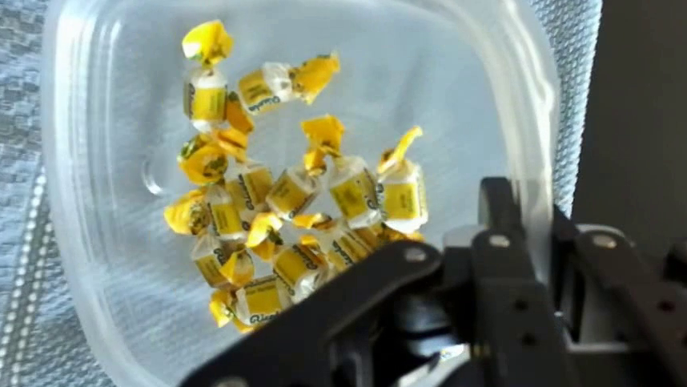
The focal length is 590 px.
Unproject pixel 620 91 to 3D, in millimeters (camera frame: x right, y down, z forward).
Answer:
(171, -63, 345)

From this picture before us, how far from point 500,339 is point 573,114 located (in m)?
0.281

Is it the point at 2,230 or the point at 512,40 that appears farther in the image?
the point at 2,230

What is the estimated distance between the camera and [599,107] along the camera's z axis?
13.49 inches

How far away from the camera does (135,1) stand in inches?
7.73

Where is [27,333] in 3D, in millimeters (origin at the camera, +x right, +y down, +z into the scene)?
(-149, 66, 302)

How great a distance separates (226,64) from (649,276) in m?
0.167

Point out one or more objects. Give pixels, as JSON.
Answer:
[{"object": "lunchbox", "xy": [391, 38]}]

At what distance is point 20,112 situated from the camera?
11.79 inches

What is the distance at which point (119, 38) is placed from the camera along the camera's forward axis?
0.209 m

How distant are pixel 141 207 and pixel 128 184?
0.011 m

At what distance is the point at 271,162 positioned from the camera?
23.0 cm

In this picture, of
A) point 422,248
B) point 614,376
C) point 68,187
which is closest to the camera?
point 614,376

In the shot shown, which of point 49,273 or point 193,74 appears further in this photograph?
point 49,273

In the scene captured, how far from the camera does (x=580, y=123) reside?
337mm

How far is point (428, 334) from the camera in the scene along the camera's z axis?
12.3 cm

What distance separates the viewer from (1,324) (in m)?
0.300

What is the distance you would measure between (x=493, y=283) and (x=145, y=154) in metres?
0.171
